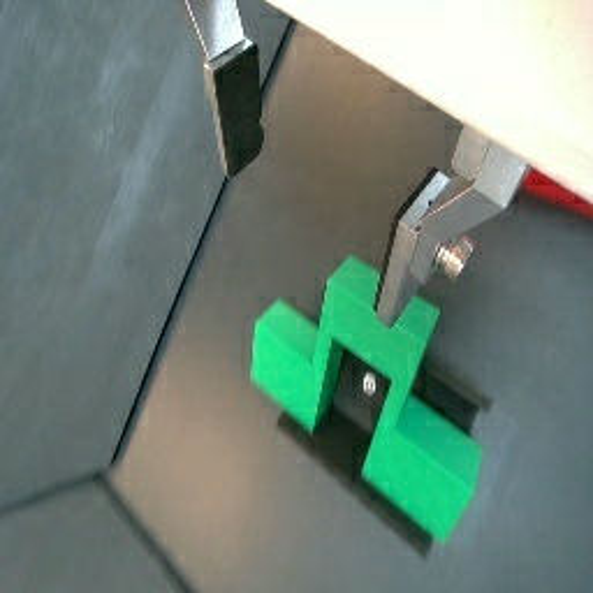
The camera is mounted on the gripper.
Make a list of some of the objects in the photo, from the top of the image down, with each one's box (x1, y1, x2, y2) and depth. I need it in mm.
- red object: [524, 169, 593, 218]; 255 mm
- green plastic block: [250, 257, 482, 542]; 219 mm

